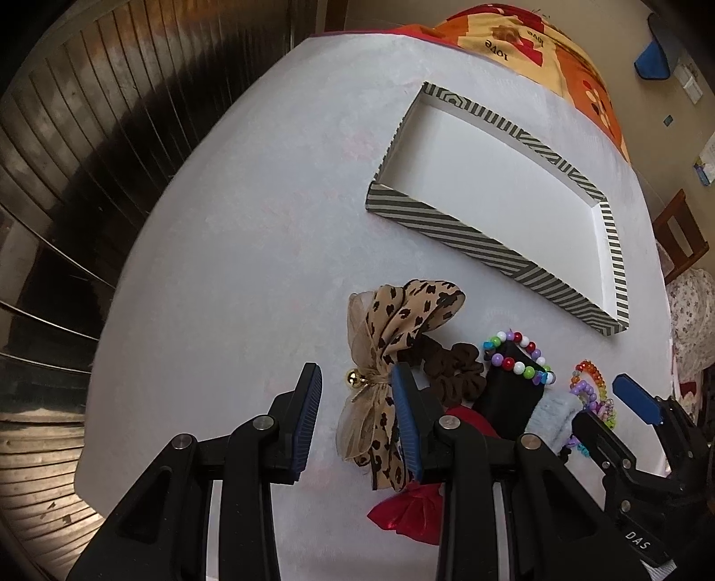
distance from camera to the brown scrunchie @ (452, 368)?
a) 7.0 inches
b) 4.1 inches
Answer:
a) 7.0 inches
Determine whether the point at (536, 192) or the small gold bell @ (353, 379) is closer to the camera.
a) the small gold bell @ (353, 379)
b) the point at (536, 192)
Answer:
a) the small gold bell @ (353, 379)
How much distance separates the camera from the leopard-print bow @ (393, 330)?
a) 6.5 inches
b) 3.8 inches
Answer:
a) 6.5 inches
